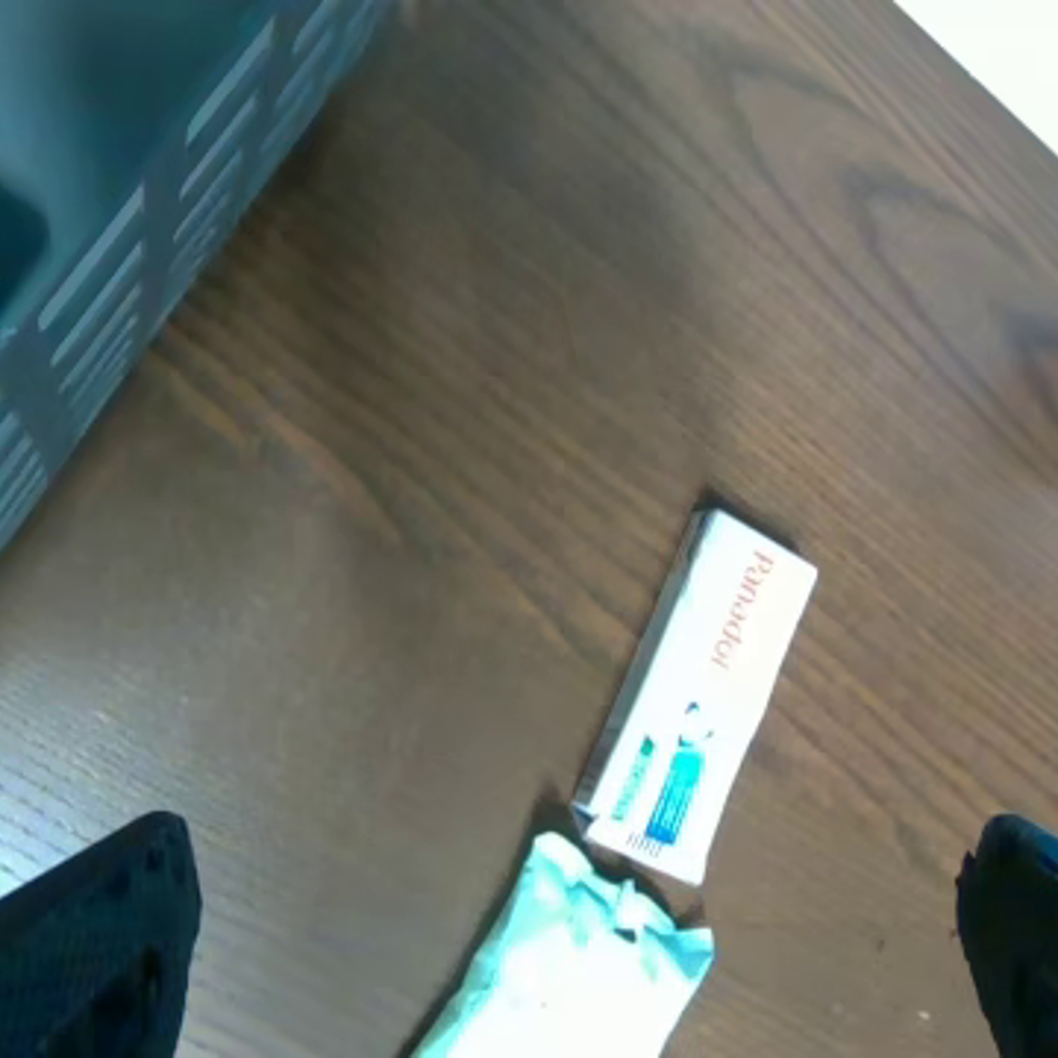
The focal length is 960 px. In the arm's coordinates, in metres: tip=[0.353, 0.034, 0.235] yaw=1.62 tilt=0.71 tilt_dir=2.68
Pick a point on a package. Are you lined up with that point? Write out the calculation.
Package: pixel (703, 671)
Where the gripper would land if lowered straight down: (283, 728)
Offset right in the picture ~ 0.145 m
Offset up in the picture ~ 0.021 m
Picture right, in the arm's axes = (cos(yaw), sin(yaw)) = (cos(1.62), sin(1.62)) = (-0.049, 0.999)
Picture up, in the arm's axes = (-sin(yaw), cos(yaw)) = (-0.999, -0.049)
Move = offset right * picture right + offset up * picture up = 0.145 * (-0.049, 0.999) + 0.021 * (-0.999, -0.049) = (-0.028, 0.144) m
Goal = tip + move = (0.353, 0.034) + (-0.028, 0.144) = (0.325, 0.178) m
Distance to move = sqrt((-0.028)**2 + 0.144**2) = 0.147 m
Lined up (within 0.02 m)? 0.147 >= 0.02, so no
